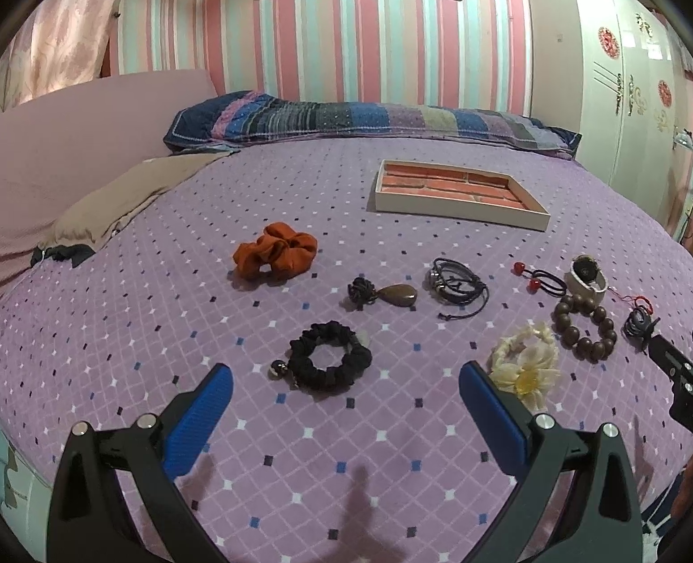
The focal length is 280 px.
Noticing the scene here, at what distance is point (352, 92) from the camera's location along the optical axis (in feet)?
4.89

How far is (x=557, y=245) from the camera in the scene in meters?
0.37

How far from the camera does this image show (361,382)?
0.21 meters

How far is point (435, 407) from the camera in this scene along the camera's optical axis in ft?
0.62

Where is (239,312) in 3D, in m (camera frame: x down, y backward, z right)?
(0.031, -0.265, -0.108)

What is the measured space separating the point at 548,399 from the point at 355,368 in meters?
0.17

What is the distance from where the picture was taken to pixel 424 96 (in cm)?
147.3

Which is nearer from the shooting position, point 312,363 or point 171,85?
point 312,363

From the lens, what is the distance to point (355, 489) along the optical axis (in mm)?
146

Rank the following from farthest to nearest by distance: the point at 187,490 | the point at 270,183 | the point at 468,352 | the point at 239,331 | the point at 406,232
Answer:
the point at 270,183
the point at 406,232
the point at 239,331
the point at 468,352
the point at 187,490

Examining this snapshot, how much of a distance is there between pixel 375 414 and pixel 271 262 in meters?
0.19

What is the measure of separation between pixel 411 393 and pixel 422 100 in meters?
1.87

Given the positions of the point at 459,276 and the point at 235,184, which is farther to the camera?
the point at 235,184

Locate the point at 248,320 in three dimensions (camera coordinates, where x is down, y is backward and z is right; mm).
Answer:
(39, -257, -95)

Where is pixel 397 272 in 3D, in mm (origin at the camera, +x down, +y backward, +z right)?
(-10, -315, 59)

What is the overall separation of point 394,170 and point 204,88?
1610mm

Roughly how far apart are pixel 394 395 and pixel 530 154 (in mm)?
1373

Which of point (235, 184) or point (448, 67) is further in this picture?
point (448, 67)

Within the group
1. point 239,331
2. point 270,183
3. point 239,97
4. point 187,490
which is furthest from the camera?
point 239,97

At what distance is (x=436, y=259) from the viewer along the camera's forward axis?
311mm

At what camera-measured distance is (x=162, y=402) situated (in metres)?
0.18

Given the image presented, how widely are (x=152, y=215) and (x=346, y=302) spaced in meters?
0.55

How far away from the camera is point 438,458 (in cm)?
15.8
